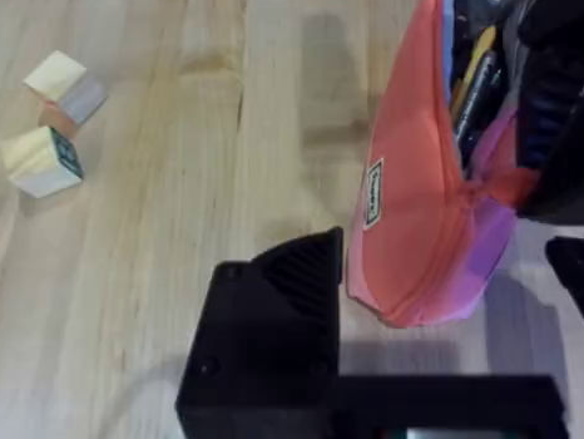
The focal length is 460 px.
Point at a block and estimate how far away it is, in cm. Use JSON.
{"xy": [39, 154], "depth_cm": 27.5}
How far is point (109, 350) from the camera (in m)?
0.27
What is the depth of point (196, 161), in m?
0.31
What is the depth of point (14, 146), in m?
0.28
